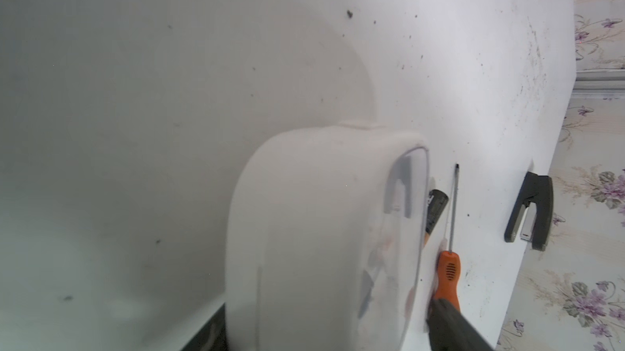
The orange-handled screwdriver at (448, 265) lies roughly 17.6 cm from the fingertips.
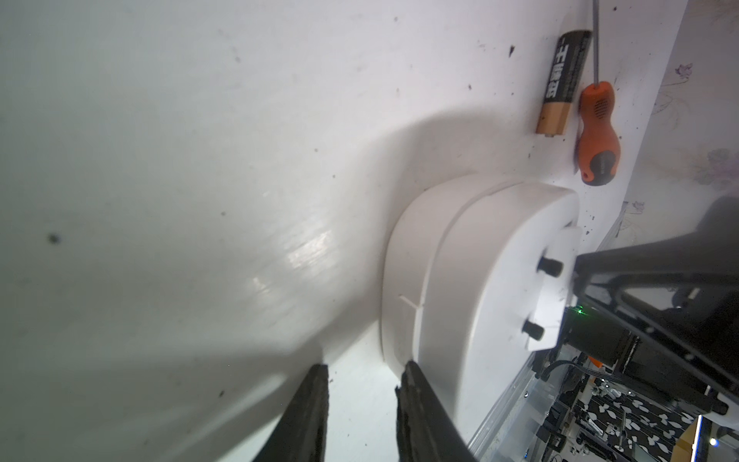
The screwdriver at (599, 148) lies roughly 23.5 cm from the fingertips.
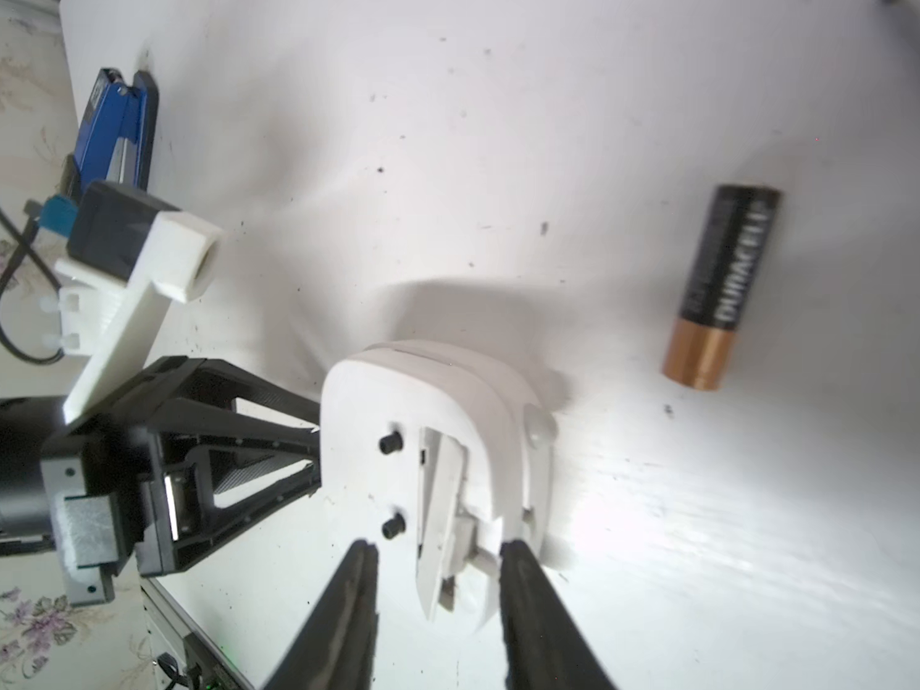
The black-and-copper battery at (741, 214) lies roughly 10.3 cm from the fingertips.
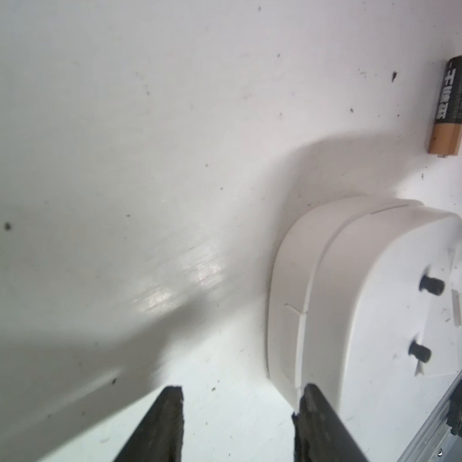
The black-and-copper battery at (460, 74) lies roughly 18.2 cm from the fingertips.
